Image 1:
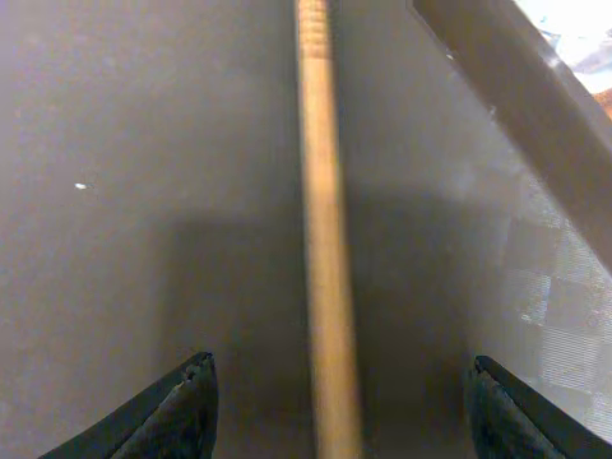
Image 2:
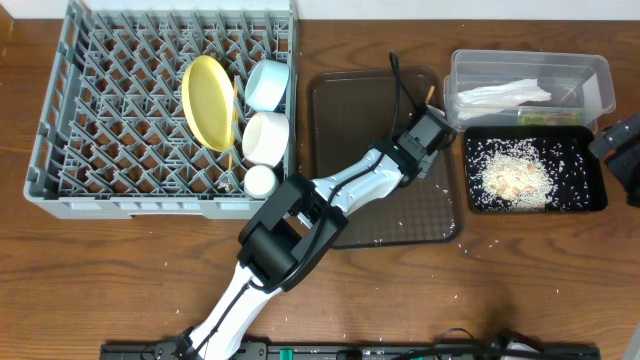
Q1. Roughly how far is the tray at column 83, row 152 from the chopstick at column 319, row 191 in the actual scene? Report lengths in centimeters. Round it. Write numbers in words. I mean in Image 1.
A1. Seven centimetres.

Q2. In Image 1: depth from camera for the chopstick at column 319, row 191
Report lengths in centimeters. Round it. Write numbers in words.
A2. Eleven centimetres.

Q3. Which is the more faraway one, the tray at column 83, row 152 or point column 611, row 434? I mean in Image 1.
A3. The tray at column 83, row 152.

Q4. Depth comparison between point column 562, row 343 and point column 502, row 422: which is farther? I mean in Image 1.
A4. Point column 562, row 343.

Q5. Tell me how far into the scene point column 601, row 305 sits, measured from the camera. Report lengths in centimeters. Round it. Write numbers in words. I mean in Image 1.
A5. Nine centimetres.

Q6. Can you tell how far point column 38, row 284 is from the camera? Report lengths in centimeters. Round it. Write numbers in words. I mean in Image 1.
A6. Twelve centimetres.

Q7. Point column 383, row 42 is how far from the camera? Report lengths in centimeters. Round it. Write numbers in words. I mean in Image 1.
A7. Twelve centimetres.

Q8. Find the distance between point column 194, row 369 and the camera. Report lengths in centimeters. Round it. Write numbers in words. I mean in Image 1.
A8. Nine centimetres.

